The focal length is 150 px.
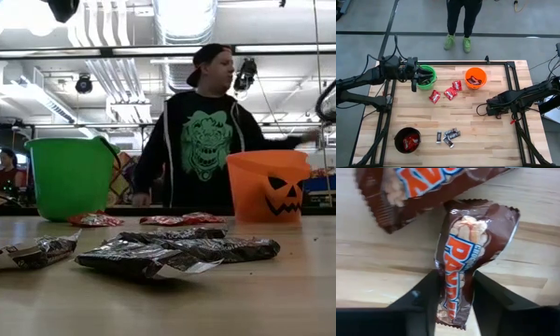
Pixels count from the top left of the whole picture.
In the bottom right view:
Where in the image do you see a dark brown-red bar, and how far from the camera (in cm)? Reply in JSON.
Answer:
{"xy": [469, 257], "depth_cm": 7.5}

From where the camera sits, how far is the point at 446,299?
91 mm

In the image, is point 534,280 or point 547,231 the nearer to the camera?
point 547,231

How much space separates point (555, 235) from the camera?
4.18 inches

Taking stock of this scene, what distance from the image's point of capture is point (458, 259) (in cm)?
7.6

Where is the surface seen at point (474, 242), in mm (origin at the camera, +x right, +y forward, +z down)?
(12, 71, -5)

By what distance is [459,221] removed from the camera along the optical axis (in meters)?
0.070

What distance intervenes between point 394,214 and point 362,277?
0.075m

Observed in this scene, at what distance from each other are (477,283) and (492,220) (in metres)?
0.036

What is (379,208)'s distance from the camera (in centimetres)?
7.2

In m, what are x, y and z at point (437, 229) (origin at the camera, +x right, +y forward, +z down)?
(-0.007, 0.101, -0.015)

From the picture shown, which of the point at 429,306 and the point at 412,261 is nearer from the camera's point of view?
the point at 429,306

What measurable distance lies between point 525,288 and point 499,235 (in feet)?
0.270

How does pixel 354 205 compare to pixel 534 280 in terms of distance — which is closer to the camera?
pixel 354 205

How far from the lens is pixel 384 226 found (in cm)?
7.8

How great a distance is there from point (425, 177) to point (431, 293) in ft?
0.168

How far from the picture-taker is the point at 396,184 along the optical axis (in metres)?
0.065

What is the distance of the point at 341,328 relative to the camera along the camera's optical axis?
34 millimetres
